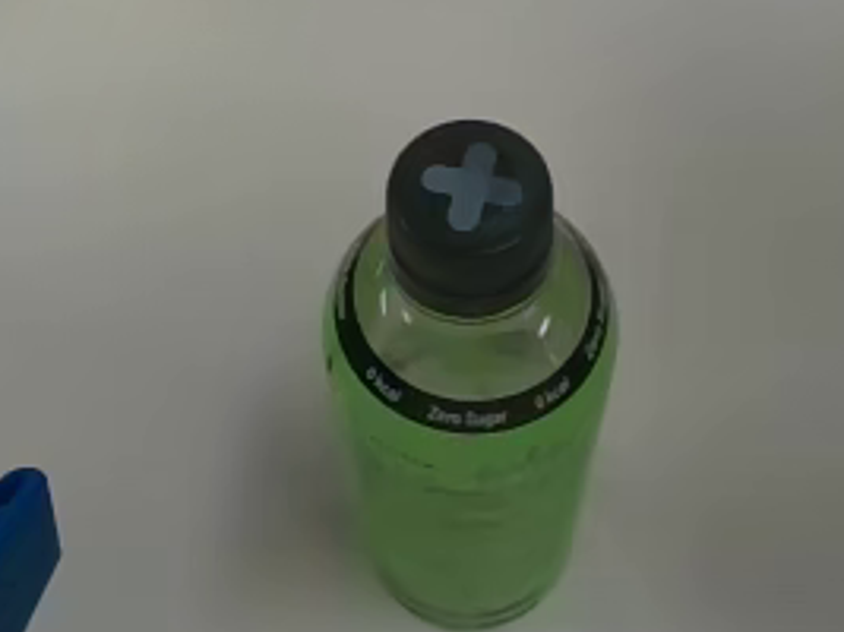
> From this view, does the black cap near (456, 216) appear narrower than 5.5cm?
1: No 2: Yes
2
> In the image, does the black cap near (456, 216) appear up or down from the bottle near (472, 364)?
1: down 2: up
2
